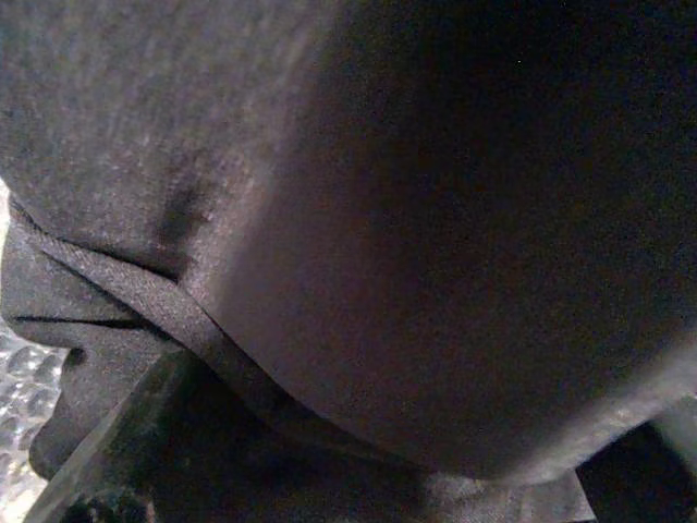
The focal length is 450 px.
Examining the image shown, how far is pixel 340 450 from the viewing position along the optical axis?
0.083m

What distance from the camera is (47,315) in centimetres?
8.5

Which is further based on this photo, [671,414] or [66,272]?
[66,272]

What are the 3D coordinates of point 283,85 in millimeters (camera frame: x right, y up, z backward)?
(-9, 24, -58)

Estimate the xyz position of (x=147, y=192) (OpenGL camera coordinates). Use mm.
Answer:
(-33, 11, -71)

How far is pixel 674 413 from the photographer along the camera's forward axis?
2.35 inches

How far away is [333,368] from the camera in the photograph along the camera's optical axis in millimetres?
70

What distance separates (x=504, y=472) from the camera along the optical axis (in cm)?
7.1

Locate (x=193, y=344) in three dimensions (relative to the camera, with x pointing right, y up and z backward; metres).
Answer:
(-0.027, -0.014, -0.075)

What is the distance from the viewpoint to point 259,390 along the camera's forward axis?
7.8 cm

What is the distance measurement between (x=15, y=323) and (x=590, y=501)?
4.18 inches

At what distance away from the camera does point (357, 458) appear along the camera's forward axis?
0.271 feet

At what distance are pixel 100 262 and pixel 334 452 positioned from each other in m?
0.054

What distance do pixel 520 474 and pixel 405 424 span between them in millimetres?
19

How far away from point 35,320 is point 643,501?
10.7 centimetres

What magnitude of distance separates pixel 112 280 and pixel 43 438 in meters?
0.051

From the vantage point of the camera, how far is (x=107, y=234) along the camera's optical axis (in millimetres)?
76

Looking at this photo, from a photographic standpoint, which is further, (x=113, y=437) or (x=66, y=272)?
(x=66, y=272)

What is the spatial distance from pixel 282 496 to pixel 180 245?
47mm

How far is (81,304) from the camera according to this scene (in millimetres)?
86
